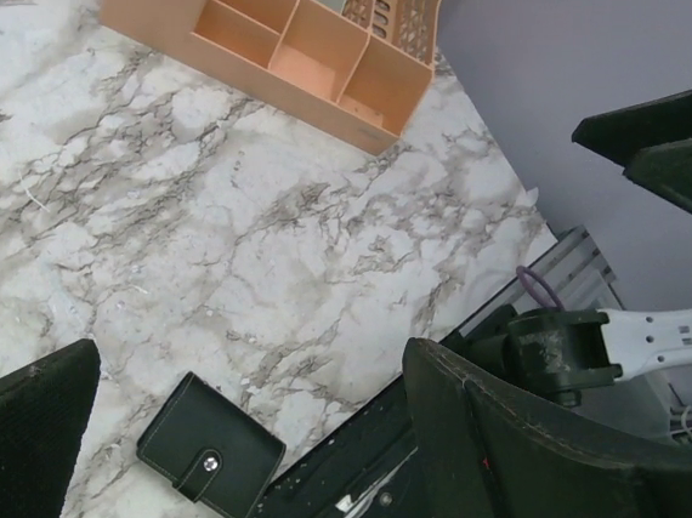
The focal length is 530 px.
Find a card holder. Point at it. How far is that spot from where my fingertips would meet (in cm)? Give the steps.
Where the fingertips would meet: pixel (251, 350), depth ≈ 14.9 cm
Card holder: pixel (209, 448), depth ≈ 41.0 cm
Forward = object depth − fingertip depth = 41.0 − 14.9 = 26.1 cm
Right of the fingertips ≈ -4.6 cm
Down from the fingertips ≈ 10.9 cm
Total distance = √(forward² + right² + down²) = √(26.1² + (-4.6)² + 10.9²) = 28.7 cm
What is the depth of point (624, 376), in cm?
44.2
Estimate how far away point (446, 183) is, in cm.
64.3
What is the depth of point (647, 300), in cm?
70.6
